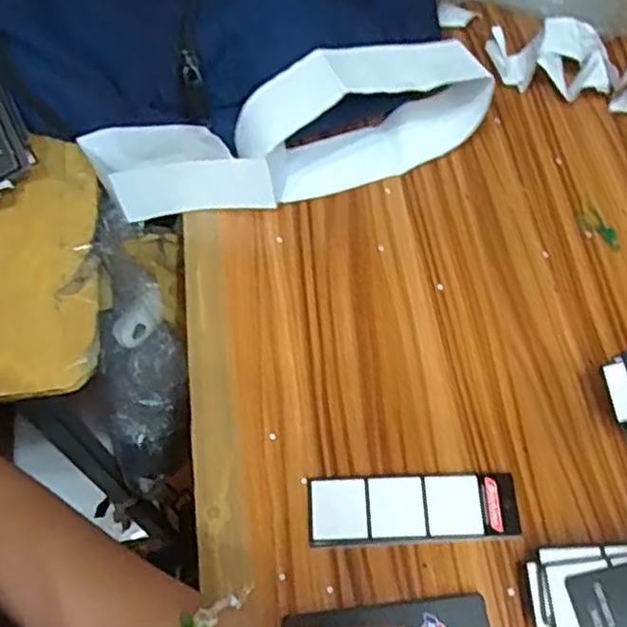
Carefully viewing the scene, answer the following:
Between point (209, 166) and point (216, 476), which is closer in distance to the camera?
point (216, 476)

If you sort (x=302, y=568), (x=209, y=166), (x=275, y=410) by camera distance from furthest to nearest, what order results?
(x=209, y=166) → (x=275, y=410) → (x=302, y=568)

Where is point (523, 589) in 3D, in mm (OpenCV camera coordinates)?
(117, 154, 367)

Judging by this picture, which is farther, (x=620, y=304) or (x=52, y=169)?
(x=52, y=169)

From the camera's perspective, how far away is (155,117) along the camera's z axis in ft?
1.64

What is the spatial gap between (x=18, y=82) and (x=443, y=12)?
1.117 ft

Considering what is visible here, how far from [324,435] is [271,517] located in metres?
0.06

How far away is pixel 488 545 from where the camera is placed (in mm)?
377

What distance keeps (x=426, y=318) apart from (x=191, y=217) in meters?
0.18

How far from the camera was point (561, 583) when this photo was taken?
1.140ft

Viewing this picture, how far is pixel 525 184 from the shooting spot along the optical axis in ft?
1.71

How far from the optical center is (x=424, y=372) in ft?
1.42

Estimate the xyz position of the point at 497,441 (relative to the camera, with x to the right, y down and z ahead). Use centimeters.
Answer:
(11.2, 7.9, 41.1)

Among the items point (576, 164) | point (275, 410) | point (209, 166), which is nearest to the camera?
point (275, 410)

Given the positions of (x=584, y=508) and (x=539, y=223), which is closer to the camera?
(x=584, y=508)

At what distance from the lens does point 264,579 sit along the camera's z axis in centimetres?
37.1

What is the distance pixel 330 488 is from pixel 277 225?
196mm

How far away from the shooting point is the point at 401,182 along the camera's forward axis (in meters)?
0.52

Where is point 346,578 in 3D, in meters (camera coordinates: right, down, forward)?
(0.019, 0.148, 0.370)

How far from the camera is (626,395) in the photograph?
39.1 cm

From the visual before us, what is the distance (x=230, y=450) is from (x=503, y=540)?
16.8 cm

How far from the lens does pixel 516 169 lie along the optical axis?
52.9cm

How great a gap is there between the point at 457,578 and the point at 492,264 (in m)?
0.22
